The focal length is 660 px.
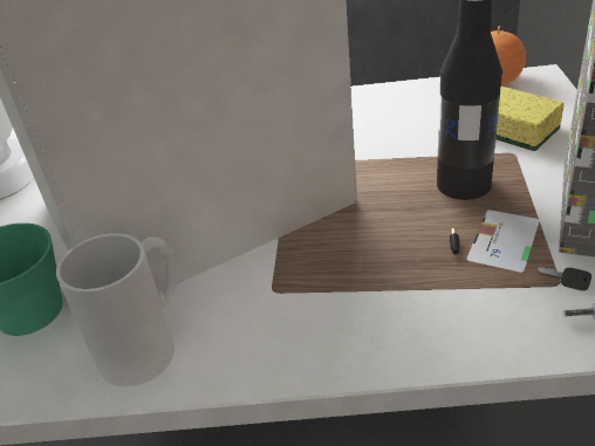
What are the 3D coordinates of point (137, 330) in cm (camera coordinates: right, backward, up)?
(-12.9, -52.9, -8.7)

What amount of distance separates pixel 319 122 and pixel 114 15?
229 millimetres

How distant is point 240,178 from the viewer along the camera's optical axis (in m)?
0.634

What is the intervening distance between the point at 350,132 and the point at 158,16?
24.2cm

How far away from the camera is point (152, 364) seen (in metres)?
0.558

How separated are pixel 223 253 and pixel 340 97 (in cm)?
19.6

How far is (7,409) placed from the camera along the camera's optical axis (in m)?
0.556

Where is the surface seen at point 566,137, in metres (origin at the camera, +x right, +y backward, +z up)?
(0.325, -0.795, 0.103)

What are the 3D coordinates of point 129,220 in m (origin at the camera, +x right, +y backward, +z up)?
(-0.152, -0.592, 0.002)

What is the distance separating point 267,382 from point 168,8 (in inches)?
12.32

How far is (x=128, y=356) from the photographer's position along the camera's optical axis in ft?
1.769

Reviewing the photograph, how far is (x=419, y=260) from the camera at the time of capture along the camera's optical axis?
0.649 metres

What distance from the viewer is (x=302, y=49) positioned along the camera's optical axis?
1.963 ft

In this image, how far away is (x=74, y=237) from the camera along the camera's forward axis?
575 millimetres

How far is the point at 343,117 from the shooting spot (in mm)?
664

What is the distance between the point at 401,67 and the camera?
3.873 ft
